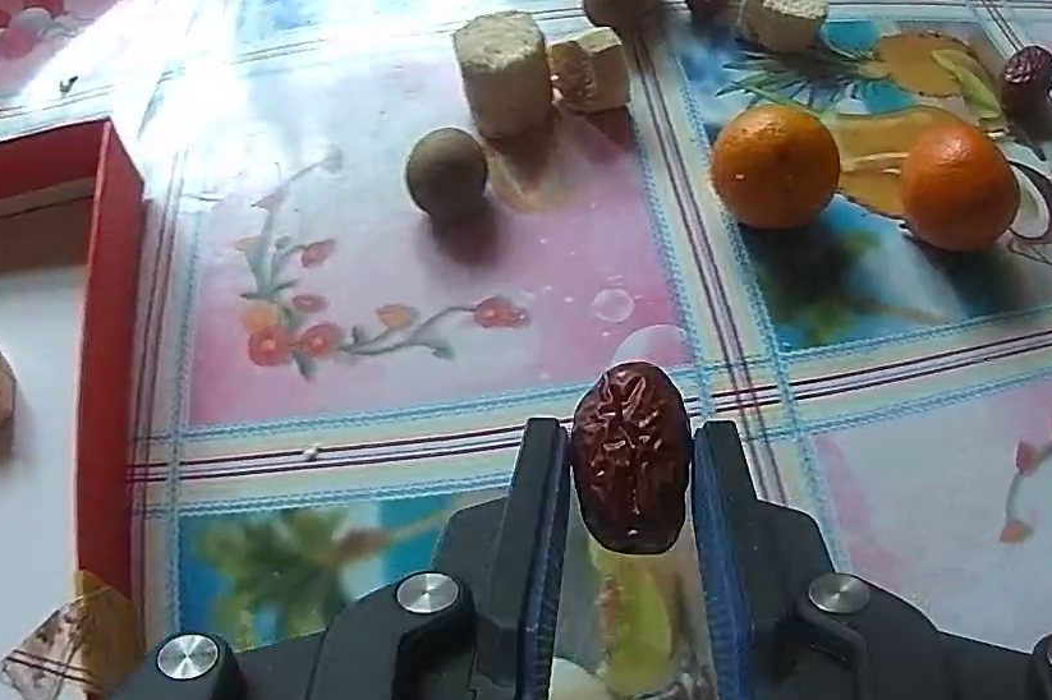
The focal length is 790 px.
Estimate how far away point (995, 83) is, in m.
0.262
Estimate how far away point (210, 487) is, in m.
0.163
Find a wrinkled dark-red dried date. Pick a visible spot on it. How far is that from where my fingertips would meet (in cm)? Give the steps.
Where the fingertips would meet: at (624, 466), depth ≈ 13.1 cm
Wrinkled dark-red dried date: at (632, 432), depth ≈ 12.2 cm
Forward = object depth − fingertip depth = 12.2 − 13.1 = -0.9 cm
Right of the fingertips ≈ 0.1 cm
Down from the fingertips ≈ -0.8 cm
Distance = √(forward² + right² + down²) = √((-0.9)² + 0.1² + (-0.8)²) = 1.2 cm
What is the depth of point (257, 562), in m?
0.154
